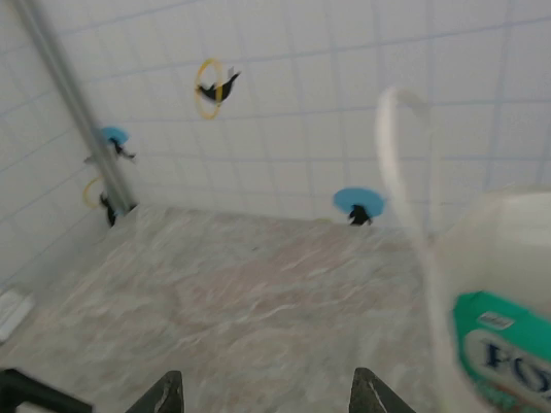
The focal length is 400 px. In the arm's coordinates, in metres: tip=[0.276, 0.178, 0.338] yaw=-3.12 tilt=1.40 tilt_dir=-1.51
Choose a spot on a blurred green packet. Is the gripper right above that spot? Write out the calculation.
Blurred green packet: at (523, 377)
Going straight down, the gripper lands: below the picture
Error right in the picture ≈ 0.113 m
Error up in the picture ≈ 0.081 m
Picture right, in the arm's axes = (cos(yaw), sin(yaw)) = (cos(-3.12), sin(-3.12)) = (-1.000, -0.022)
Picture up, in the arm's axes = (-sin(yaw), cos(yaw)) = (0.022, -1.000)
Move = error right × picture right + error up × picture up = 0.113 × (-1.000, -0.022) + 0.081 × (0.022, -1.000) = (-0.111, -0.083) m
Goal = tip + move = (0.276, 0.178) + (-0.111, -0.083) = (0.165, 0.095) m
Length of the move = √((-0.111)² + (-0.083)²) = 0.139 m
Lined up (within 0.02 m)? 0.139 ≥ 0.02, so no
